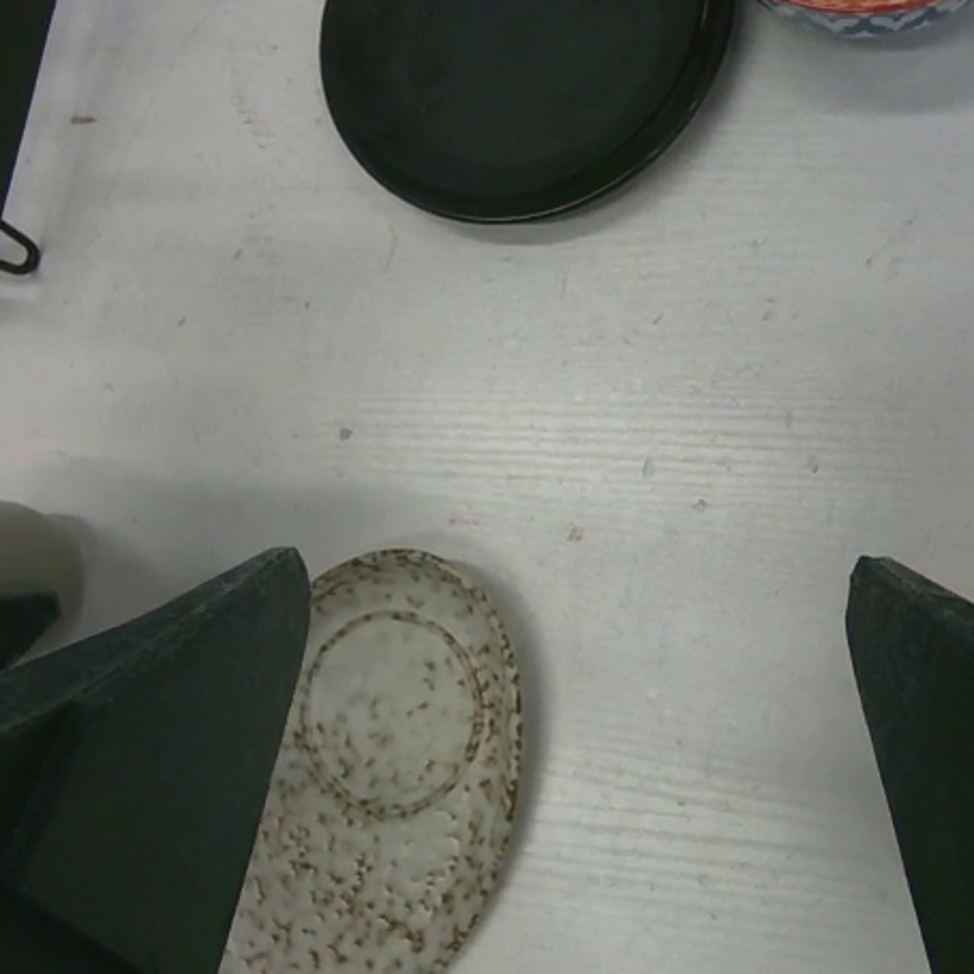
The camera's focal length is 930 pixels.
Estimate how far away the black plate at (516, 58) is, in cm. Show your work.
Real span ≈ 14.0 cm
Edges: (324, 84), (709, 84)
Span in pixels = 709 - 324 = 385 px
Distance = focal length · real span / span in pixels = 930 · 14.0 / 385 = 33.8 cm
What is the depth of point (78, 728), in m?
0.082
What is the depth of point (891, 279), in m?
0.298
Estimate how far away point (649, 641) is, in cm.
30.4
